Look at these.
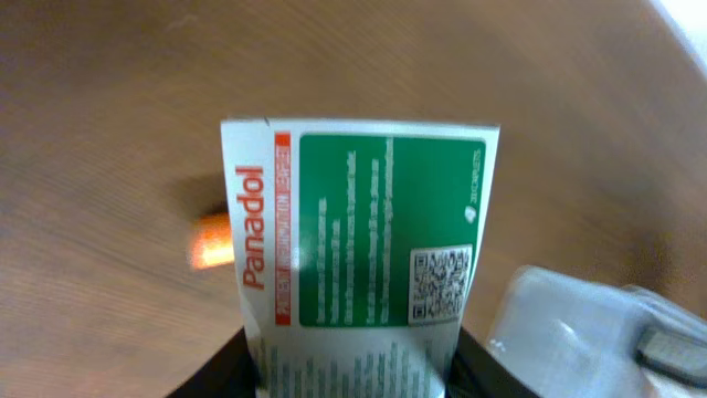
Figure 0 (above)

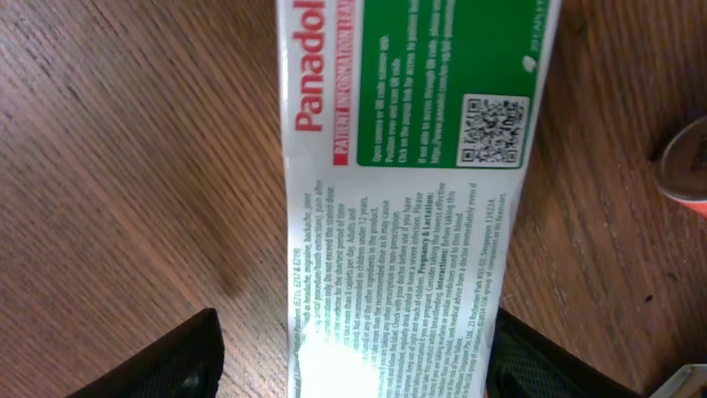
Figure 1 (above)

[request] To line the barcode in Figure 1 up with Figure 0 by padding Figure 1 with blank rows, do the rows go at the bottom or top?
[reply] top
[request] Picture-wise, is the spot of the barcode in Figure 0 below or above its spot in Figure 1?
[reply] below
